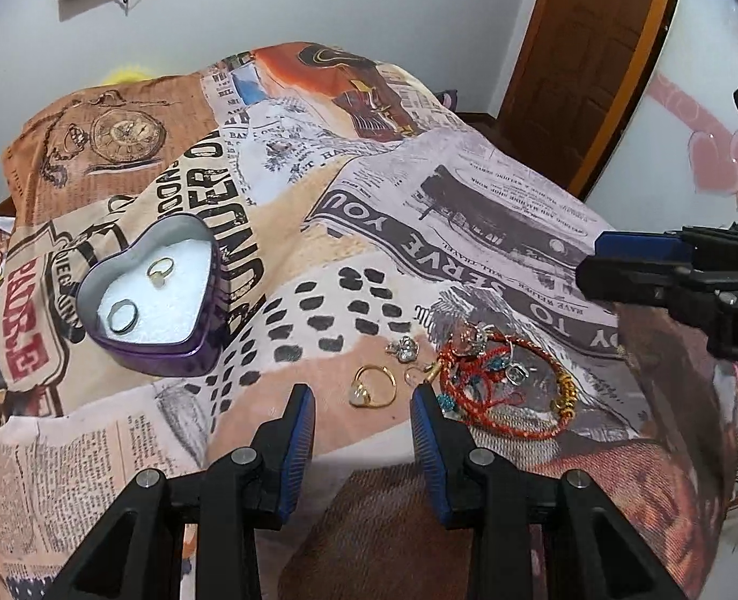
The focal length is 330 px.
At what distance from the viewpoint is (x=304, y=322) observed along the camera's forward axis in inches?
5.66

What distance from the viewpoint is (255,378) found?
12.8cm

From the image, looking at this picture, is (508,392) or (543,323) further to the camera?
(543,323)

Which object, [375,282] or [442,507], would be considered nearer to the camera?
[442,507]

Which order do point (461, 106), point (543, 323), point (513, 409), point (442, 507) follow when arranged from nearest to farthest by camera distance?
point (442, 507) < point (513, 409) < point (543, 323) < point (461, 106)

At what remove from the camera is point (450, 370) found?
0.132 meters

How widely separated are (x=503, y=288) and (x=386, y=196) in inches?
3.85

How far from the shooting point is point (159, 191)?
0.753 ft

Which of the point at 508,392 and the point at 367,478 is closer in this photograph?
the point at 367,478

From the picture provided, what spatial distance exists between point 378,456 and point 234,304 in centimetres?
12.9

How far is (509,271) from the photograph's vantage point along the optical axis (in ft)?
0.647

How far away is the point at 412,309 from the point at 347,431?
2.71 inches

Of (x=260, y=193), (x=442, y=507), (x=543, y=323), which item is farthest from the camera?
(x=260, y=193)

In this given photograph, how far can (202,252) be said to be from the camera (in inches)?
7.01

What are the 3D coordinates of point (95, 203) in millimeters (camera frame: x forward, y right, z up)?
(300, -350, 129)

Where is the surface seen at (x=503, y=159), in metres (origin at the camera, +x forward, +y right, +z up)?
(0.312, 0.146, 0.152)

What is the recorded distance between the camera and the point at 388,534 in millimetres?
85

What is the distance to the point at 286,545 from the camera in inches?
3.25

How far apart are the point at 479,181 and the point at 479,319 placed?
18.2 centimetres

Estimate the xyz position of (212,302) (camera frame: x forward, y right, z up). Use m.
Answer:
(0.160, -0.082, -0.001)

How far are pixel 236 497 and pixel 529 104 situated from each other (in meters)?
2.197

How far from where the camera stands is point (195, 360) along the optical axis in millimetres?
154

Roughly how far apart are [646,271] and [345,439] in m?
0.133
